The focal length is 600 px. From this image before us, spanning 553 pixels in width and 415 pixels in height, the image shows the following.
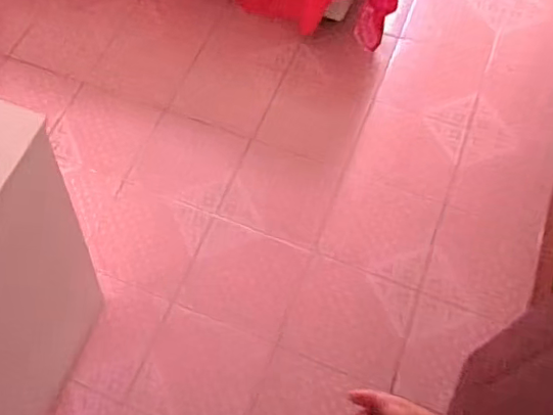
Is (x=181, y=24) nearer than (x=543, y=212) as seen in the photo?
No

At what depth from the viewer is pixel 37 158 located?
1024mm

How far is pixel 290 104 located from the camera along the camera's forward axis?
2.063 metres

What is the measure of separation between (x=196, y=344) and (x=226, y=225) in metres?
0.385

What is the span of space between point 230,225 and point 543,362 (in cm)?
90.7

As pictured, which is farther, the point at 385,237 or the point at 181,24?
the point at 181,24

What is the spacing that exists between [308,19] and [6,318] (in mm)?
1523

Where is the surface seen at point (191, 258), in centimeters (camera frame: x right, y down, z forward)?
(-25.2, 14.9, 174.6)

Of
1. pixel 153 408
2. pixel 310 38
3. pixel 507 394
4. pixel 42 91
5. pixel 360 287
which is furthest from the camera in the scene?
pixel 310 38

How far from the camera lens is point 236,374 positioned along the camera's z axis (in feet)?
5.154

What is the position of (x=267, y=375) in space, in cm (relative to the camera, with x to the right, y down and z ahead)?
(-2.8, 44.5, 158.1)

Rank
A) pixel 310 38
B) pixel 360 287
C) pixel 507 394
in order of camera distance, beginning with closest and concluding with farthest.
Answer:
pixel 507 394, pixel 360 287, pixel 310 38

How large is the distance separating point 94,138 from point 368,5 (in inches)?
39.42

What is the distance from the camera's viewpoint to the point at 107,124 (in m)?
1.959

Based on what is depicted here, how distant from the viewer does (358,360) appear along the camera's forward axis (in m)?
1.675

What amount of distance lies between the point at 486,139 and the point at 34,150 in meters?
1.563

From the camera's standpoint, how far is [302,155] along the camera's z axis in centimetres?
200.0

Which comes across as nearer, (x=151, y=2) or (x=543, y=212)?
(x=543, y=212)

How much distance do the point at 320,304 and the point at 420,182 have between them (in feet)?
1.797

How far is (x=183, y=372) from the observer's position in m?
1.553

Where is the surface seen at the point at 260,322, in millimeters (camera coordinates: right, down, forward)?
(-50, 319, 1662)

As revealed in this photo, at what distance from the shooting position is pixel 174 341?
1582 mm

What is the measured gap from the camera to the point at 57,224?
3.883 ft
